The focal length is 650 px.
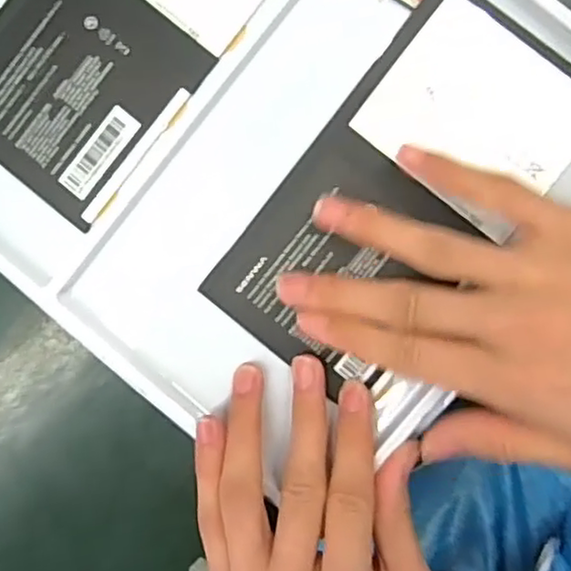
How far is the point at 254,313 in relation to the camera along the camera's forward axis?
0.287 m

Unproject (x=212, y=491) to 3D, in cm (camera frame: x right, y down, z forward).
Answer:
(-3.0, 8.3, 27.7)

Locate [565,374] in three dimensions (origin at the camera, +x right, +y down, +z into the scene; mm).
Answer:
(99, 30, 235)

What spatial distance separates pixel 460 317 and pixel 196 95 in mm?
143

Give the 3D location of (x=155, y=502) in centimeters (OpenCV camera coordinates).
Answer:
(-6.0, 9.7, 30.7)

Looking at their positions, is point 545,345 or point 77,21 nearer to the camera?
point 545,345

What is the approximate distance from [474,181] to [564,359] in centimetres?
7.2

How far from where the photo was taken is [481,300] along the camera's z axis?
0.815 ft

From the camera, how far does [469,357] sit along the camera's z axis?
25.0 cm

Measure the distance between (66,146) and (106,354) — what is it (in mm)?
94

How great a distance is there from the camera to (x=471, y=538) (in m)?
0.374

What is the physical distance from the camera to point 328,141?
27.3 centimetres

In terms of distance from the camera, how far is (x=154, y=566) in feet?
1.018

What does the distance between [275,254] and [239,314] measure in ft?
0.100

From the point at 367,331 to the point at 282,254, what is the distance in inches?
1.95

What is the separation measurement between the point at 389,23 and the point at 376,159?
0.058 metres

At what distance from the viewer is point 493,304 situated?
0.806ft

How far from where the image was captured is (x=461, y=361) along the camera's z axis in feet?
0.826

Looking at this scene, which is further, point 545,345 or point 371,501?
point 371,501

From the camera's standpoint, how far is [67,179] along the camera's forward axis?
0.925 feet
